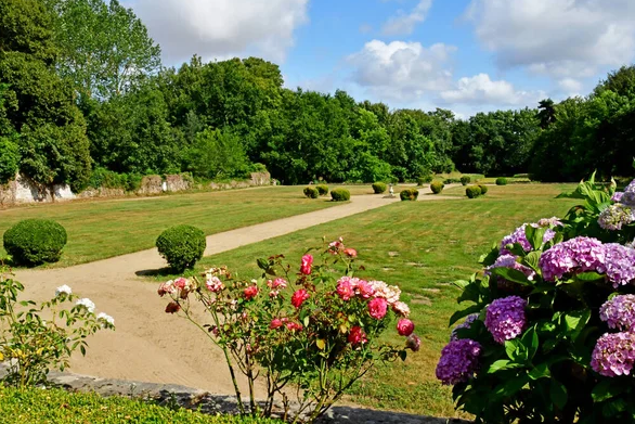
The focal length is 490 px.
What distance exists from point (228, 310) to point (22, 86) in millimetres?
30606

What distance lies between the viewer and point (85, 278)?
414 inches

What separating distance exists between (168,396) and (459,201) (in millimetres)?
23327

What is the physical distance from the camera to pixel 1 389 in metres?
3.35

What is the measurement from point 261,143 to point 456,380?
164 feet

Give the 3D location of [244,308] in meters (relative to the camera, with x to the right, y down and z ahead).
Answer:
(-0.47, 0.61, 3.15)

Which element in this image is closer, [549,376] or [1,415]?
[549,376]

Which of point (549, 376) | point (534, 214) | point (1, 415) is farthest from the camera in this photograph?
point (534, 214)

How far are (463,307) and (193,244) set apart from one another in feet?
18.6

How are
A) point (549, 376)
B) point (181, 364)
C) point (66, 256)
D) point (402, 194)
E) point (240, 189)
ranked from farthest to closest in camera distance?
1. point (240, 189)
2. point (402, 194)
3. point (66, 256)
4. point (181, 364)
5. point (549, 376)

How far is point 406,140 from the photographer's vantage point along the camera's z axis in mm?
51607

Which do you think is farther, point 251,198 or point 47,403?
point 251,198

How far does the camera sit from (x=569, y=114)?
165ft

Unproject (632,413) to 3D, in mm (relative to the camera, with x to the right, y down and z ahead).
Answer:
(1113, 713, 1744)

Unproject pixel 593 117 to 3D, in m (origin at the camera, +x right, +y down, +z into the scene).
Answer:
(22.82, -7.80, 40.80)

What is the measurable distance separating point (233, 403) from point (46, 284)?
7845 mm

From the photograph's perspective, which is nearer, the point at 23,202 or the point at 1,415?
the point at 1,415

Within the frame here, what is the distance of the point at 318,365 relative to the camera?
3112 mm

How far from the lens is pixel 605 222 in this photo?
206cm

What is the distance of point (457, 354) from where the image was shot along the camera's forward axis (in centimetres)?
214

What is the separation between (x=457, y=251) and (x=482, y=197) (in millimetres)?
16493

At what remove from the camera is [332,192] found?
91.7ft

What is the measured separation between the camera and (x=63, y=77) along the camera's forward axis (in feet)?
117
